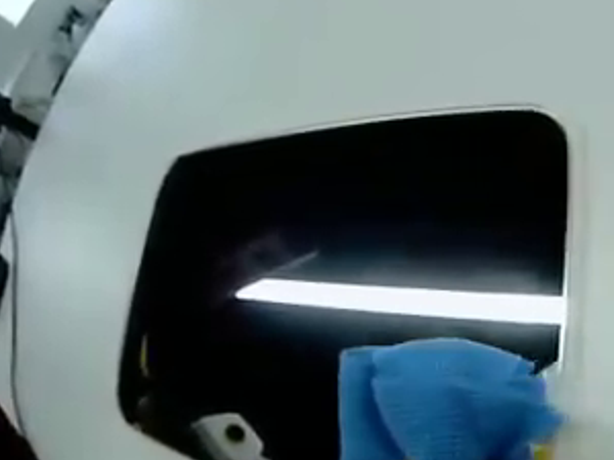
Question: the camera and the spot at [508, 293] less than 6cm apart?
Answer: no

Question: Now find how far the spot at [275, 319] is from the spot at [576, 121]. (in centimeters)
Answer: Best guess: 14.3cm.

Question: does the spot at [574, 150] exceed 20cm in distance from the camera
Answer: no

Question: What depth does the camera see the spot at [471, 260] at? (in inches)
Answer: Maybe 5.3in.

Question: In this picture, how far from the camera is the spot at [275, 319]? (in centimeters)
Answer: Depth: 17.6cm.

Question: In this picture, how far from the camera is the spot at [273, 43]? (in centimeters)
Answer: I'd say 26.4cm.

